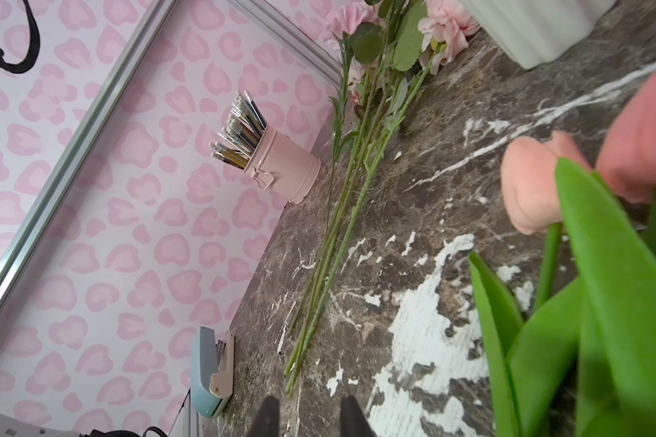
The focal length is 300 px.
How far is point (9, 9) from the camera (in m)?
0.55
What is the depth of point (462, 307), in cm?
17.3
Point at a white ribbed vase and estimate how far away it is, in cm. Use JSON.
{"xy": [537, 8], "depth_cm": 17.5}
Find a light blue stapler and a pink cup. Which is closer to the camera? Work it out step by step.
Light blue stapler: pixel (211, 378), depth ≈ 43.7 cm
Pink cup: pixel (280, 167), depth ≈ 52.3 cm
Depths: 43.7 < 52.3
Answer: light blue stapler
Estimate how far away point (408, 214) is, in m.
0.26
